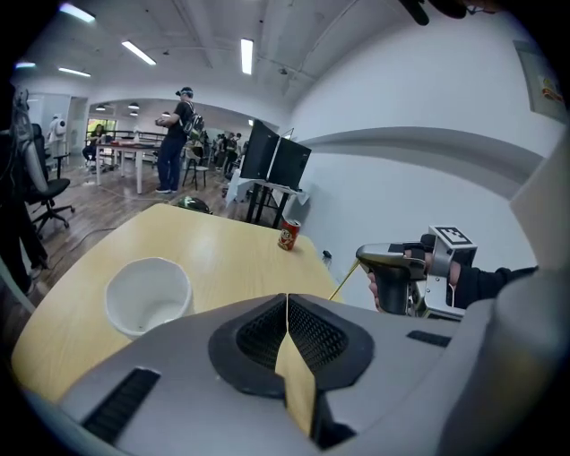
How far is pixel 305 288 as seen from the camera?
30.5 cm

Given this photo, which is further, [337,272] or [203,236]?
[337,272]

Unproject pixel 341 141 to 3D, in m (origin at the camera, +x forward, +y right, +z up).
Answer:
(1.314, 0.645, 0.979)

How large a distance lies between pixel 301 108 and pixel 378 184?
3.086 meters

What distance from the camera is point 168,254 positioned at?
0.244m

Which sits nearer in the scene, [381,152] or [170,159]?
[381,152]

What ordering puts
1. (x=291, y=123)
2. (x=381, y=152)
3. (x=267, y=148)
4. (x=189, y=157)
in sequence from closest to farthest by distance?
(x=381, y=152) → (x=267, y=148) → (x=189, y=157) → (x=291, y=123)

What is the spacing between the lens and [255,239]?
422mm

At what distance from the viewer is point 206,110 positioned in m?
3.242

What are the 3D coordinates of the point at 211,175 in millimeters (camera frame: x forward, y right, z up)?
(3916, -2402, 1720)

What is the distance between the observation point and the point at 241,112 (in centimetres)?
326.5

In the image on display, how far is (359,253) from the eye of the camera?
0.209 m

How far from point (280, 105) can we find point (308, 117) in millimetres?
2312

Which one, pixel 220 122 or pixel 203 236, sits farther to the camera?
pixel 220 122

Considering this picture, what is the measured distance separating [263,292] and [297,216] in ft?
5.933

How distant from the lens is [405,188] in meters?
0.654

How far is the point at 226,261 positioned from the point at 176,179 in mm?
2598

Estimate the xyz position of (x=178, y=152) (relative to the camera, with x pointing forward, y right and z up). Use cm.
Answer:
(170.7, -173.8, 123.1)

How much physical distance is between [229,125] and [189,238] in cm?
514.0

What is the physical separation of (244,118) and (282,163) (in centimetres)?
400.7

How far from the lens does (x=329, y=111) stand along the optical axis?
4.510ft

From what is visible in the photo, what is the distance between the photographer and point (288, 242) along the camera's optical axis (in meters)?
0.408

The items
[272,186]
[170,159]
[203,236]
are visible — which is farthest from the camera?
[170,159]
